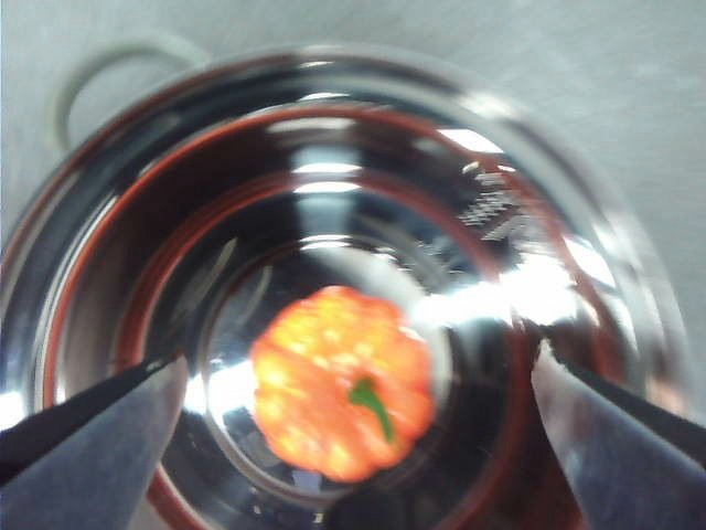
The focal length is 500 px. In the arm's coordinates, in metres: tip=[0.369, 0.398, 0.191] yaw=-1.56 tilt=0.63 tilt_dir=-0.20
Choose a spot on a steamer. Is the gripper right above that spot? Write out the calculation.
Steamer: at (332, 77)
Where the gripper would land: (335, 366)
Offset right in the picture: about -0.006 m
Offset up in the picture: about 0.116 m
Picture right, in the arm's axes = (cos(yaw), sin(yaw)) = (cos(-1.56), sin(-1.56)) = (0.011, -1.000)
Picture up, in the arm's axes = (-sin(yaw), cos(yaw)) = (1.000, 0.011)
Move = offset right * picture right + offset up * picture up = -0.006 * (0.011, -1.000) + 0.116 * (1.000, 0.011) = (0.116, 0.007) m
Target = tip + move = (0.369, 0.398) + (0.116, 0.007) = (0.485, 0.405) m
Length of the move = sqrt(0.116^2 + 0.007^2) = 0.116 m
Lined up (within 0.02 m)? 0.116 >= 0.02, so no
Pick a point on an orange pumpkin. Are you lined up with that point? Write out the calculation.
Orange pumpkin: at (344, 381)
Where the gripper would land: (335, 366)
Offset right in the picture: about 0.004 m
Offset up in the picture: about -0.005 m
Picture right, in the arm's axes = (cos(yaw), sin(yaw)) = (cos(-1.56), sin(-1.56)) = (0.011, -1.000)
Picture up, in the arm's axes = (-sin(yaw), cos(yaw)) = (1.000, 0.011)
Move = offset right * picture right + offset up * picture up = 0.004 * (0.011, -1.000) + (-0.005) * (1.000, 0.011) = (-0.005, -0.004) m
Target = tip + move = (0.369, 0.398) + (-0.005, -0.004) = (0.364, 0.394) m
Length of the move = sqrt((-0.005)^2 + (-0.004)^2) = 0.006 m
Lined up (within 0.02 m)? 0.006 < 0.02, so yes
